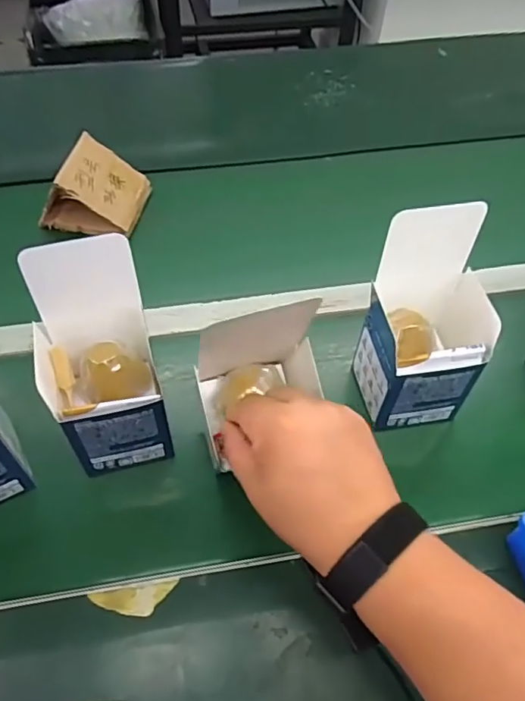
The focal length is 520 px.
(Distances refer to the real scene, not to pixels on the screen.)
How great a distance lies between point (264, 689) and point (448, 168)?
79.0cm

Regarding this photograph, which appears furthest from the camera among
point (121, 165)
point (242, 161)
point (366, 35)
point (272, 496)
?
point (366, 35)

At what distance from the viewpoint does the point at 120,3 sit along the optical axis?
225.4 cm

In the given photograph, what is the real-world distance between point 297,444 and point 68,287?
229mm

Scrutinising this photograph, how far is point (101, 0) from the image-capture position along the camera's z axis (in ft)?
7.440

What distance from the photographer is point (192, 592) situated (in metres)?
0.397

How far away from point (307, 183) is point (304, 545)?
0.671m

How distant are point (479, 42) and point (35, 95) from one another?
2.504 ft

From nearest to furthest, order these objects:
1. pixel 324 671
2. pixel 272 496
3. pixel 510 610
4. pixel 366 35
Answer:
1. pixel 510 610
2. pixel 272 496
3. pixel 324 671
4. pixel 366 35

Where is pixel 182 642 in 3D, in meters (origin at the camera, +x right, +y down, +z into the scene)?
(-0.061, 0.223, 0.378)

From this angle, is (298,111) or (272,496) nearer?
(272,496)

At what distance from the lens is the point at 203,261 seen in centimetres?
88.7

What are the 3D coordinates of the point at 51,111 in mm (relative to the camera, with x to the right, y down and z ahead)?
(-355, -396, 913)

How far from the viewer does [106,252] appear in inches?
15.79

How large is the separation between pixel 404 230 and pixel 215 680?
1.222ft

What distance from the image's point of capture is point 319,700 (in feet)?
1.154

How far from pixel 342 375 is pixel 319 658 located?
0.914 ft

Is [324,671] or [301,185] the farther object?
[301,185]

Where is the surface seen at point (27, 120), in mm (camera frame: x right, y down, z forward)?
(-396, -384, 913)

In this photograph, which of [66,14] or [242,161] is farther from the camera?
[66,14]

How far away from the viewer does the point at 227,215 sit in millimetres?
865

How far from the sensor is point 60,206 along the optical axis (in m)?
0.657

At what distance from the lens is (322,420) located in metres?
0.301
